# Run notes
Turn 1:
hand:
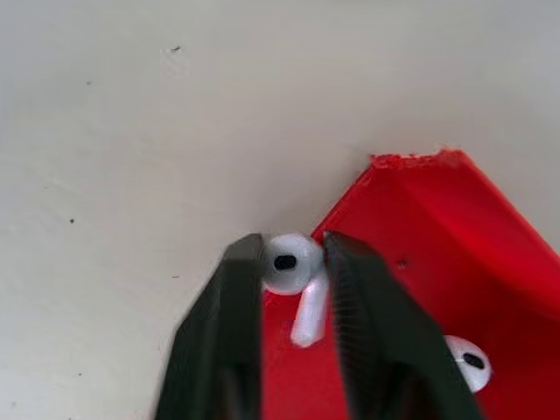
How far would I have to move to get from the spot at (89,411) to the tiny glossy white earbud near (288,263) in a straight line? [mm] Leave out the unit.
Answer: 81
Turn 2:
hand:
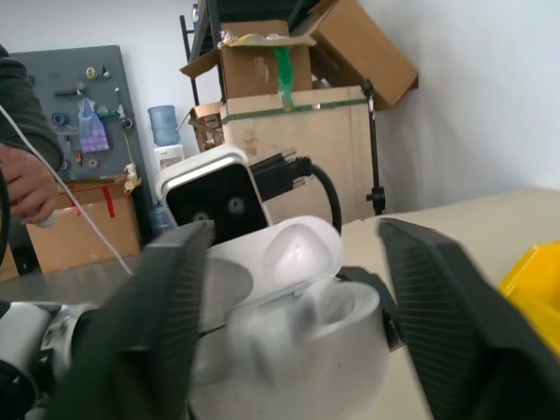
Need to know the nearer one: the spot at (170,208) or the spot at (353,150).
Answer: spot at (170,208)
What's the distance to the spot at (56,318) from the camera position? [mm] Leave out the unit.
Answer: 263
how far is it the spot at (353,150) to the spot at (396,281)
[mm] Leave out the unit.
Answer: 1093
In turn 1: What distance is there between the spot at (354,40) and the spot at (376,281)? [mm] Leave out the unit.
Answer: 71
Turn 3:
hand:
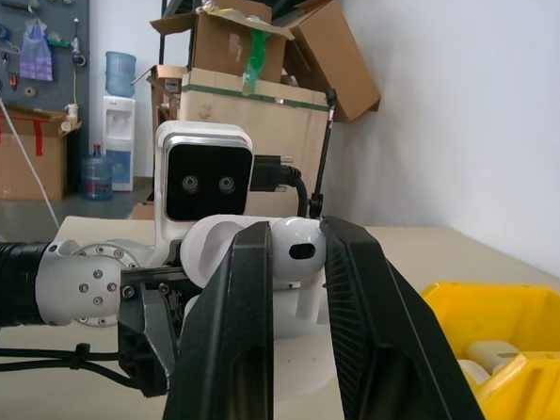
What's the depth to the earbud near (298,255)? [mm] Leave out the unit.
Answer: 97
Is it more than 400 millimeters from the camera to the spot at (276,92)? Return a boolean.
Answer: True
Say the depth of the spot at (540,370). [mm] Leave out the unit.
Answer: 279
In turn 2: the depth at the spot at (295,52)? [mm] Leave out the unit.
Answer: 1078
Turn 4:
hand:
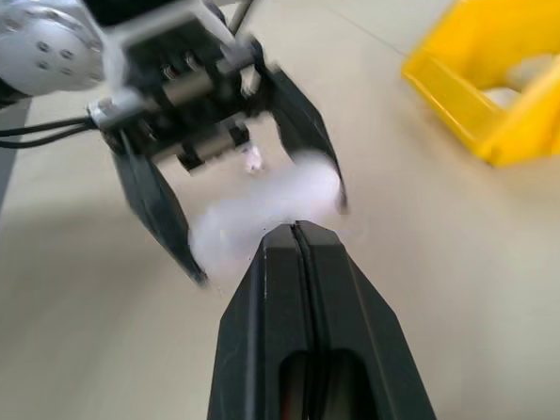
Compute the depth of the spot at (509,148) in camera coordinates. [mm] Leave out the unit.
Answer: 260
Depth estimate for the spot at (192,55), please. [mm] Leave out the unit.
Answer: 150
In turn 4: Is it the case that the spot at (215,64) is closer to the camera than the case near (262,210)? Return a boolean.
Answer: False
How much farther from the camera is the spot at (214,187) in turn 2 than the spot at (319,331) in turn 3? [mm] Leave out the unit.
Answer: 50
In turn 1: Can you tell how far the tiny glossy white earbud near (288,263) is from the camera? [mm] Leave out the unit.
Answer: 94
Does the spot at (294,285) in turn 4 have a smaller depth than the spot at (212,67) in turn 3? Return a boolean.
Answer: True
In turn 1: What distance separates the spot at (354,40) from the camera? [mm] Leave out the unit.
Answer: 106
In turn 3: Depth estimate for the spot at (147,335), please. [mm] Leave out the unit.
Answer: 132
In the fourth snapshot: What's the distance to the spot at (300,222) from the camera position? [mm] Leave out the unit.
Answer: 95
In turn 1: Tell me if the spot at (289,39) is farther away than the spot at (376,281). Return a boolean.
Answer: True
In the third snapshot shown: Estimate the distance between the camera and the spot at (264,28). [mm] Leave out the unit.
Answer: 1007
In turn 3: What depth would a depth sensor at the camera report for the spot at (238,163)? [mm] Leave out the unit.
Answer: 179
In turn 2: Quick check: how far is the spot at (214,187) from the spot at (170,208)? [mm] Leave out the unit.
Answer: 22
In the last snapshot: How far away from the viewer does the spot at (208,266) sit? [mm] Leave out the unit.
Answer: 124
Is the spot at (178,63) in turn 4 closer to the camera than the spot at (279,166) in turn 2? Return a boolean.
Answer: True
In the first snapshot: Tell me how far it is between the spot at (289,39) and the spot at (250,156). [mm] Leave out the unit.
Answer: 34
